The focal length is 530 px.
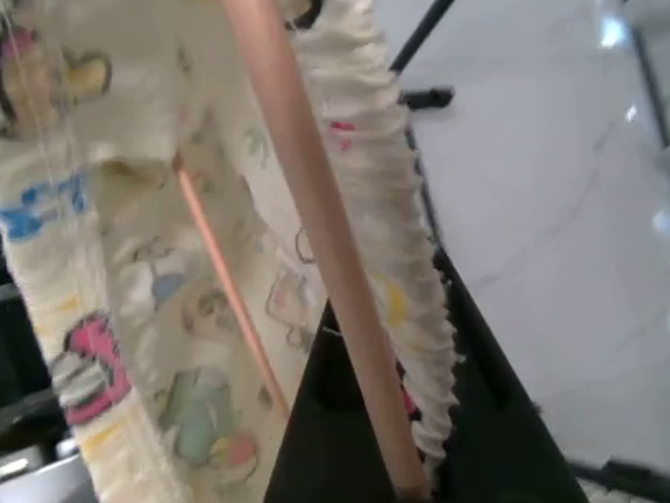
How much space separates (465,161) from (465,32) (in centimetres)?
32.9

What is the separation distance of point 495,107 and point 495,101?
1.7 centimetres

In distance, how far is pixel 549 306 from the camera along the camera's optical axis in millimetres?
1199

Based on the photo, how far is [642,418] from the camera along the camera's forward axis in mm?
1208

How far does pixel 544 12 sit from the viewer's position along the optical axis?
1.34 m

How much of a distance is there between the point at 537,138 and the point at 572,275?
337 mm

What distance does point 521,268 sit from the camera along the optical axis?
119.8 centimetres

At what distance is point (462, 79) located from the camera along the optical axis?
49.17 inches

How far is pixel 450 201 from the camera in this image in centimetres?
118.4

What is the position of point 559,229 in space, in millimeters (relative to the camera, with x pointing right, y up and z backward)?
(529, 53, -1243)

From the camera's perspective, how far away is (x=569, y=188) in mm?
1268

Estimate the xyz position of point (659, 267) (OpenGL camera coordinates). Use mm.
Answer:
(804, -38, -1291)

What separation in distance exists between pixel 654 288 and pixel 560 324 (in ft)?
0.95

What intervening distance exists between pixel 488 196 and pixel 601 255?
323mm

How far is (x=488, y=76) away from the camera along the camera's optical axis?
1.27 meters

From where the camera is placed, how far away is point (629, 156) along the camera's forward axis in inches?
52.25

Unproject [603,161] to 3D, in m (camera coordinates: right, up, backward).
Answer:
(0.668, 0.223, -1.306)

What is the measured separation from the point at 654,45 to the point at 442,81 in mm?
605
